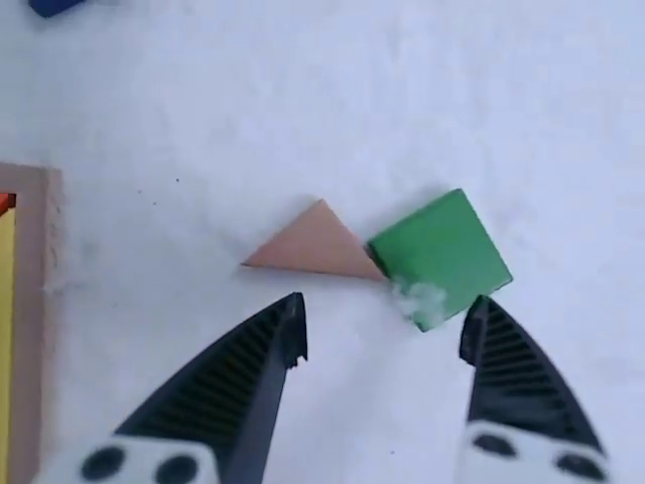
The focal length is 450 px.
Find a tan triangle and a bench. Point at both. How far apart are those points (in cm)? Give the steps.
Tan triangle: pixel (314, 247), depth ≈ 15.0 cm
Bench: pixel (202, 121), depth ≈ 15.2 cm
Difference in the image plane ≈ 5.7 cm
Depth difference = 15.2 - 15.0 = 0.2 cm
Straight-line distance = sqrt(difference in the image plane^2 + depth difference^2) = sqrt(5.7^2 + 0.2^2) = 5.7 cm
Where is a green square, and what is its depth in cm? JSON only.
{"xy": [438, 257], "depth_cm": 15.2}
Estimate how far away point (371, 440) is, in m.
0.161
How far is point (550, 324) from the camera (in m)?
0.163
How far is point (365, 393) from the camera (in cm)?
16.0
